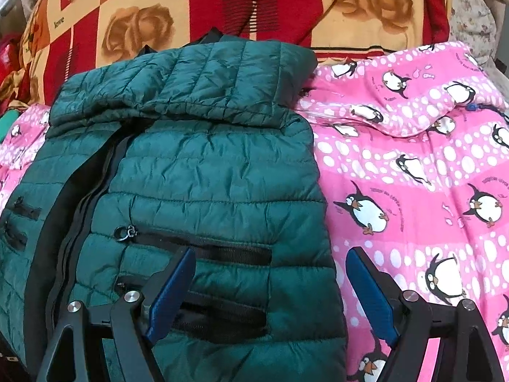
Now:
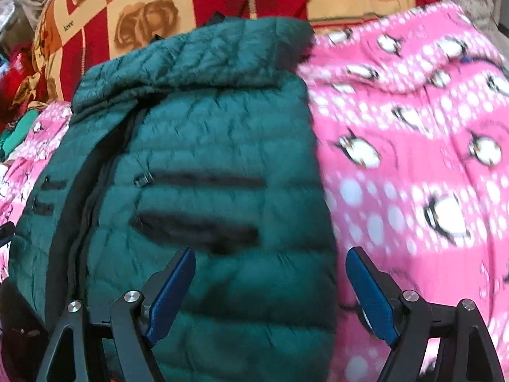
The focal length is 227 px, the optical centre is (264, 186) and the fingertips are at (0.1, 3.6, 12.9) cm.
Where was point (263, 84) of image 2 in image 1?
[264, 123]
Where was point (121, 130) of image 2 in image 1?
[100, 160]
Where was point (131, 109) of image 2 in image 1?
[112, 134]
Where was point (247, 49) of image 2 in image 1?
[247, 78]
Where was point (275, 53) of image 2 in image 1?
[278, 87]
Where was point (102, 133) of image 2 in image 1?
[78, 159]
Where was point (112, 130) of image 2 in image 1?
[90, 159]
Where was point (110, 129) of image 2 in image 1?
[87, 156]
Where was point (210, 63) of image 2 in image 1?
[204, 92]
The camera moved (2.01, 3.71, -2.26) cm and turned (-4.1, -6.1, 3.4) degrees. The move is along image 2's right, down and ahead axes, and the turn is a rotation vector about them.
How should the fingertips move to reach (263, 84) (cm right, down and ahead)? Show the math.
Match in image 1: (264, 123)
Lens distortion: small
With the camera's turn undone = (264, 123) rotated by (4.1, 6.1, -3.4) degrees = (284, 104)
Parallax in x = 284 - 263 = 21 px
Pixels from centre = 284 - 264 = 20 px
Depth = (focal length * move right - pixels from centre * move ahead) / parallax = (227 * 2.01 - 20 * (-2.26)) / 21 = (456.27 - (-45.2)) / 21 = 501.47 / 21 = 23.9 cm
Right of the camera ~ -0.1 cm
Down from the camera ~ -11.6 cm
From the fingertips = (right, down, depth) - fingertips = (-0.1, -11.6, 23.9) - (0.1, 3.6, 12.9) = (-0.2, -15.2, 11.0) cm
Would closing now pinch that exact spot? no
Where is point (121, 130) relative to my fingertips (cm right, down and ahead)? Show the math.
Match in image 1: (100, 160)
Lens distortion: too large to triangulate
Estimated depth ~ 23.3 cm
Right of the camera ~ -17.6 cm
Down from the camera ~ -7.0 cm
From the fingertips = (right, down, depth) - fingertips = (-17.6, -7.0, 23.3) - (0.1, 3.6, 12.9) = (-17.7, -10.6, 10.4) cm
Would closing now pinch that exact spot? no
